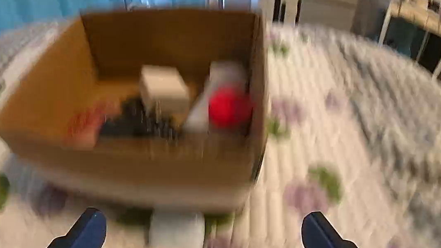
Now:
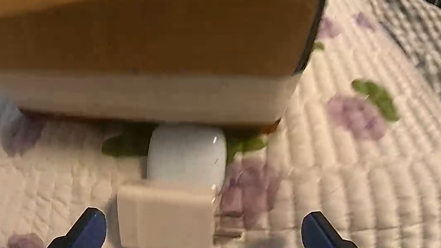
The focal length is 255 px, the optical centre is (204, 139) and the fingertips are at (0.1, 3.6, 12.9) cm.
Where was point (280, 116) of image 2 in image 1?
[244, 202]
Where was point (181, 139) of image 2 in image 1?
[173, 220]
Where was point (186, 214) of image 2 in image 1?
out of view
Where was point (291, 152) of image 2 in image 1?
[251, 228]
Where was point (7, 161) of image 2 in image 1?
[37, 222]
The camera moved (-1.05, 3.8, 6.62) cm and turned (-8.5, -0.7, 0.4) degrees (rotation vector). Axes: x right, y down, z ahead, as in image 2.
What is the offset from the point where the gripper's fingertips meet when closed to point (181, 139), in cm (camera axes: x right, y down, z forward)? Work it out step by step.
Match in image 1: (173, 220)
Lens distortion: too large to triangulate
Depth by eye ≈ 15.4 cm
Right of the camera = (x - centre x) * depth / focal length = (181 - 204) * 15.4 / 255 = -1.4 cm
Down from the camera = (y - centre y) * depth / focal length = (139 - 139) * 15.4 / 255 = 0.0 cm
Offset = (right, down, depth) - fingertips = (-1.4, 0.0, 15.4) - (0.1, 3.6, 12.9) = (-1.5, -3.6, 2.5) cm
If I closed now, would that point be between the fingertips? no
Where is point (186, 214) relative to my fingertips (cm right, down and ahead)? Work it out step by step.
Match in image 1: out of view, so can't triangulate
Depth by eye ≈ 12.6 cm
Right of the camera = (x - centre x) * depth / focal length = (186 - 204) * 12.6 / 255 = -0.9 cm
Down from the camera = (y - centre y) * depth / focal length = (214 - 139) * 12.6 / 255 = 3.7 cm
Offset = (right, down, depth) - fingertips = (-0.9, 3.7, 12.6) - (0.1, 3.6, 12.9) = (-1.0, 0.1, -0.3) cm
If I closed now, would that point be between the fingertips? yes
